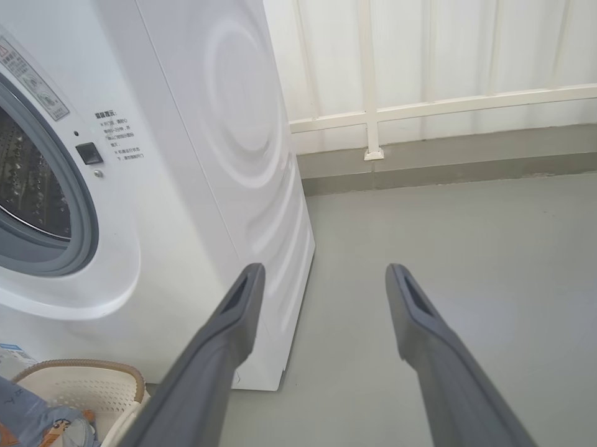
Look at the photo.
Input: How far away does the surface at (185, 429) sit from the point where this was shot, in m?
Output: 0.053 m
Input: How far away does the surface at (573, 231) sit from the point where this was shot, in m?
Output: 0.680 m
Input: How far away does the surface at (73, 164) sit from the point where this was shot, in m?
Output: 0.343 m
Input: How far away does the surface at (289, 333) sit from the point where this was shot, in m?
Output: 0.599 m
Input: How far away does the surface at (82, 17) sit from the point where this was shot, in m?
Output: 0.232 m
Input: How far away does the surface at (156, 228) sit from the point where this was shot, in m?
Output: 0.342 m
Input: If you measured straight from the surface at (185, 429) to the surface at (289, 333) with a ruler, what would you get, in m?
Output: 0.574 m
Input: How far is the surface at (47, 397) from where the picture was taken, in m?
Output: 0.547 m
